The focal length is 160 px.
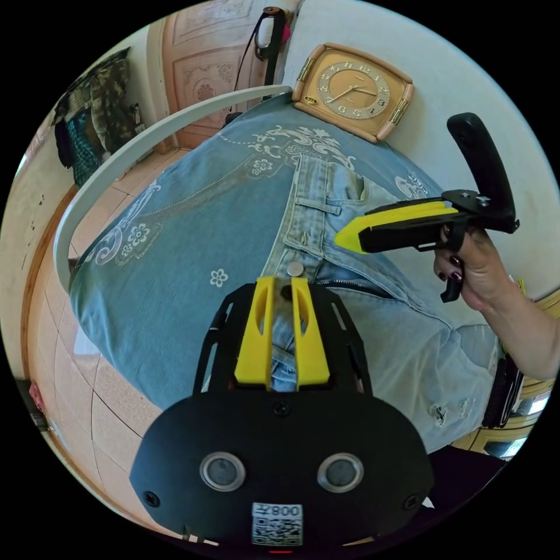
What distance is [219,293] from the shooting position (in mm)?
220

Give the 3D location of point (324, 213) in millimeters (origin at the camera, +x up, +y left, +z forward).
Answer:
(132, -76, 279)

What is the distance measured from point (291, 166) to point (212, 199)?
201mm

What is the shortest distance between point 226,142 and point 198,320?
43.9 cm

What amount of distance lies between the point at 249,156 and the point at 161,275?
12.72 inches

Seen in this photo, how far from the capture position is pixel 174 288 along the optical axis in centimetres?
20.7

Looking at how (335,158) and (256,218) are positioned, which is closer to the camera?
(256,218)

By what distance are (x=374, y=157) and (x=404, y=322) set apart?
57.5 centimetres

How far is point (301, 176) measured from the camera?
0.975ft

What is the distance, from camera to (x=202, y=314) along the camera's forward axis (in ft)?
0.679

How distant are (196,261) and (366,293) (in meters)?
0.264

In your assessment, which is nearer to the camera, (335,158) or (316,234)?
(316,234)

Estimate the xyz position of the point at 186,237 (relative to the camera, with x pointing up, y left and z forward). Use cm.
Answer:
(7.8, 15.4, 23.2)

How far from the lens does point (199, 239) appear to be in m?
0.235

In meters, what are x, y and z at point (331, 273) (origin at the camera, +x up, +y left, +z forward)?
(0.018, -0.076, 0.249)

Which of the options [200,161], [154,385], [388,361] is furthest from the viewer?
[200,161]

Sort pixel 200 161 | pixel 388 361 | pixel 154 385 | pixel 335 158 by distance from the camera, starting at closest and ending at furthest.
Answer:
1. pixel 154 385
2. pixel 388 361
3. pixel 200 161
4. pixel 335 158

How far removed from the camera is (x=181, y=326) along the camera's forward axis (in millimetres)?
196

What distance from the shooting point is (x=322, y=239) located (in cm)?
25.9

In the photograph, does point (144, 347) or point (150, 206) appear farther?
point (150, 206)

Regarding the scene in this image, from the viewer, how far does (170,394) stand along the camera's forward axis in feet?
0.543

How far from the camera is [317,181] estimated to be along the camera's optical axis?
298mm

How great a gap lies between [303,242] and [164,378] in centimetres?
29.1
